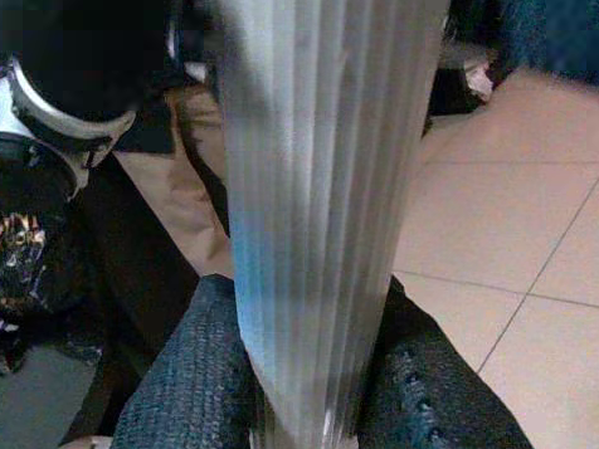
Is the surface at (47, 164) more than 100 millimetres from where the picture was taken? yes
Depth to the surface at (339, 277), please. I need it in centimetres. 6.1
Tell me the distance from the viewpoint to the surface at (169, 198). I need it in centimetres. 100.5
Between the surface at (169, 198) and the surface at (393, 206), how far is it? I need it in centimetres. 98.5
